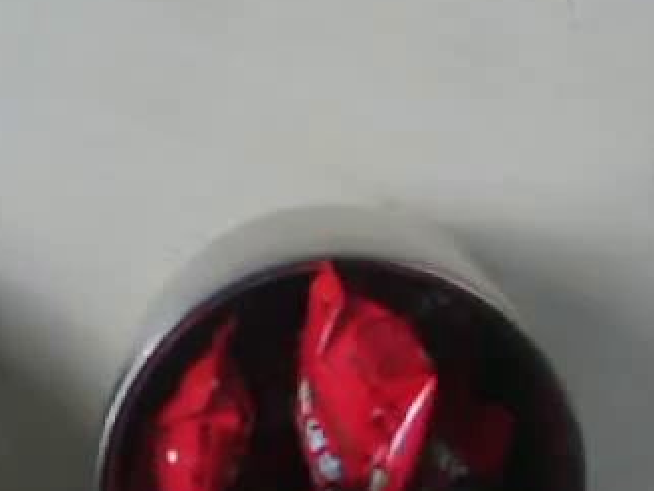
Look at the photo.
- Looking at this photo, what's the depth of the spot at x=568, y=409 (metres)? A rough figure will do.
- About 0.14 m
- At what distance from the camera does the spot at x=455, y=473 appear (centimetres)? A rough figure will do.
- About 13 cm
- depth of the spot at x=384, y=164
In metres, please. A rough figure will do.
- About 0.21 m
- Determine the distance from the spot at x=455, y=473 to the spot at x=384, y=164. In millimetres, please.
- About 93 mm
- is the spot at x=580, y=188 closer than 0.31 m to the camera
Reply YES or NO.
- YES
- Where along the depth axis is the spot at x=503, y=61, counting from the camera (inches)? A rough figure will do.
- About 8 in
